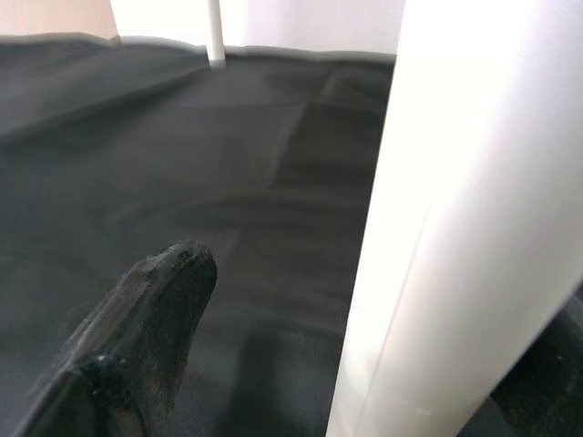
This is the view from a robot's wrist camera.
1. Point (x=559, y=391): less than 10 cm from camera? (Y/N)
Y.
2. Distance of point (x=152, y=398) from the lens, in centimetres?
6.7 cm.
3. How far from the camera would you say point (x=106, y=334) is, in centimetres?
6.0 cm.
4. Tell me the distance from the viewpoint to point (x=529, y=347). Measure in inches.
2.7 in.
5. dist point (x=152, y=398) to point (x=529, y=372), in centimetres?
7.0 cm.
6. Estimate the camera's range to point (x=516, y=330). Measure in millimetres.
60 mm.
